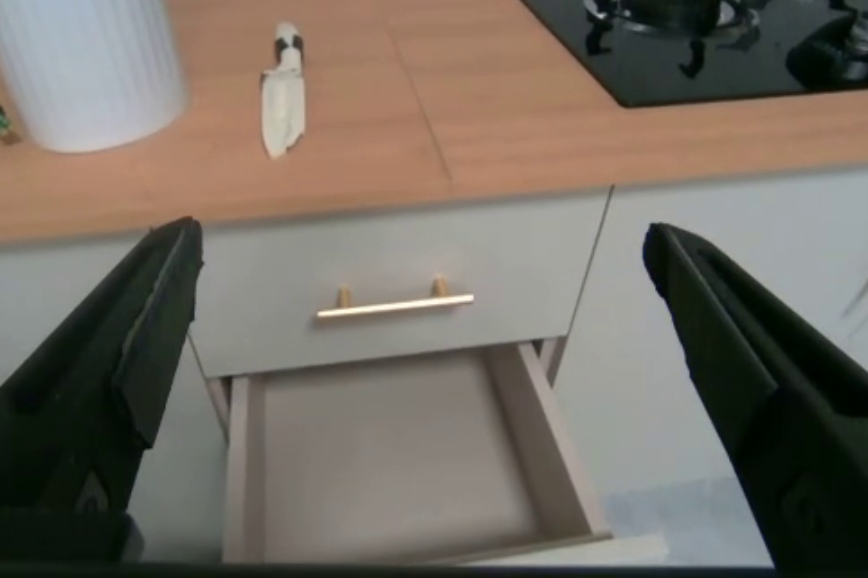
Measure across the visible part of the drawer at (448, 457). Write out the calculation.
True span ~ 29.5 cm
Opposite edges: (228, 481), (572, 444)
Span in pixels = sqrt((572 - 228)**2 + (481 - 444)**2) = 346 px
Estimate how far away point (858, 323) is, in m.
0.600
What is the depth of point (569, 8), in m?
0.634
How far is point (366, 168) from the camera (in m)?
0.419
